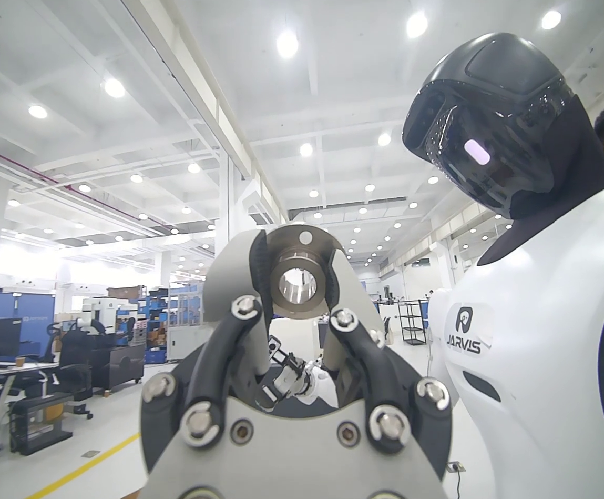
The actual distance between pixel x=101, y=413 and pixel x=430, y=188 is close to 726 centimetres.
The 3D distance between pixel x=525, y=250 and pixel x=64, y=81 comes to 440 centimetres.
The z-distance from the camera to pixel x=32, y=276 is 543 centimetres.
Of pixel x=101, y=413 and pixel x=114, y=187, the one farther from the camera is pixel x=114, y=187.
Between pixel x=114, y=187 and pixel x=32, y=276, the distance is 339 centimetres.
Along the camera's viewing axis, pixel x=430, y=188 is 599 centimetres out.
